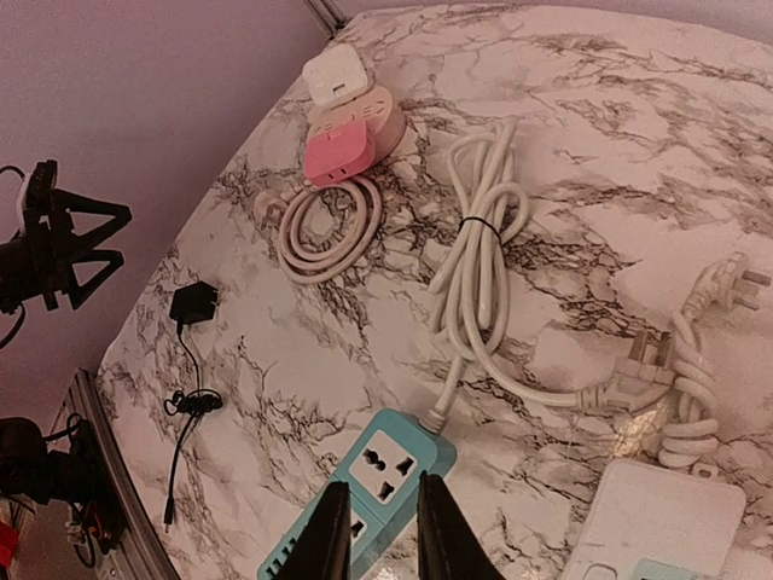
fingertips to the teal power strip under 300 mm? Write 1 for yes and 0 for no. 1
